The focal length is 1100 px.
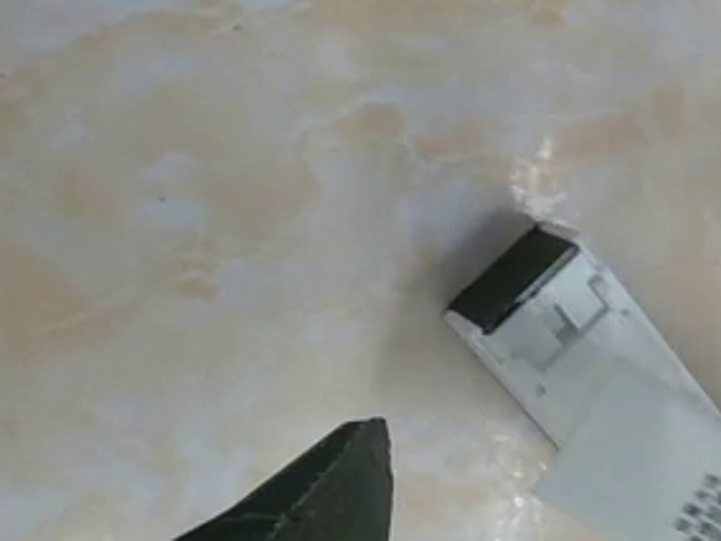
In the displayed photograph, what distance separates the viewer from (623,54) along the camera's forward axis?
225 millimetres

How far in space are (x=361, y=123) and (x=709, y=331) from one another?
0.09 meters

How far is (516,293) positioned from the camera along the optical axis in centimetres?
20.9

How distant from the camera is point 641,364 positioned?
206 mm

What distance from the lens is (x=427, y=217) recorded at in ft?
0.73

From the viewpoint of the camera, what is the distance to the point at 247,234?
0.21m

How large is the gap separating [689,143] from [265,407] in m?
0.10

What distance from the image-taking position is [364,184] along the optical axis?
8.58 inches

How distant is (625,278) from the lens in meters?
0.23

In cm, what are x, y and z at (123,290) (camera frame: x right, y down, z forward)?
(-4.2, 0.4, 21.2)

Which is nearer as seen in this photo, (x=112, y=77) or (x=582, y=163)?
(x=112, y=77)

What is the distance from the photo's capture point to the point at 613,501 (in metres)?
0.19

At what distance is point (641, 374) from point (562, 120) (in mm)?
58

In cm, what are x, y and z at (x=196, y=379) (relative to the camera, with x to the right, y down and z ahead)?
(-3.0, 2.1, 21.7)

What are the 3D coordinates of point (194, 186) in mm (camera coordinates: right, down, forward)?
(-29, -15, 211)

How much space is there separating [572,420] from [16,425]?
3.98 inches

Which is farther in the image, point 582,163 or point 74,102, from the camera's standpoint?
point 582,163

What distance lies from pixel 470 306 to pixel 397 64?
4.9 centimetres

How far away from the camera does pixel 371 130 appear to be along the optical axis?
8.52 inches
